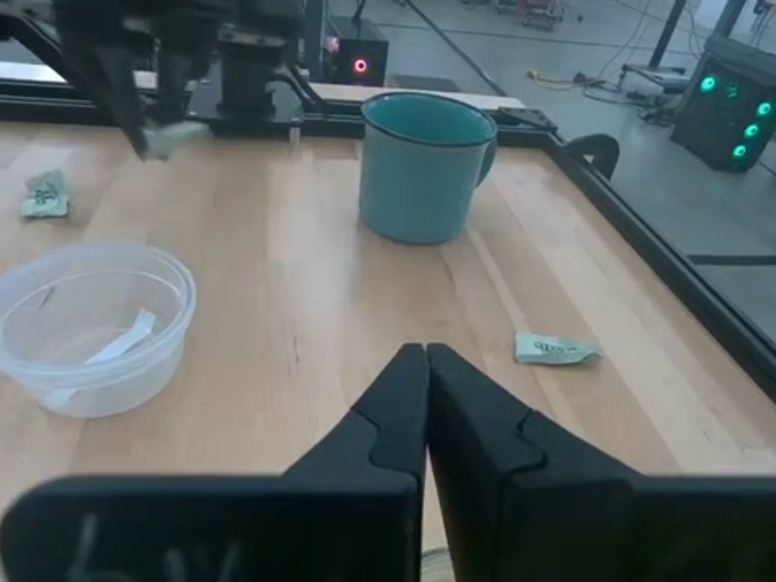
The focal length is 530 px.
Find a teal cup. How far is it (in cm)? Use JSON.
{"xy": [419, 175], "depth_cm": 40.9}
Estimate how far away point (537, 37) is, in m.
4.239
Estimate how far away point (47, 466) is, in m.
0.257
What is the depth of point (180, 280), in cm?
30.0
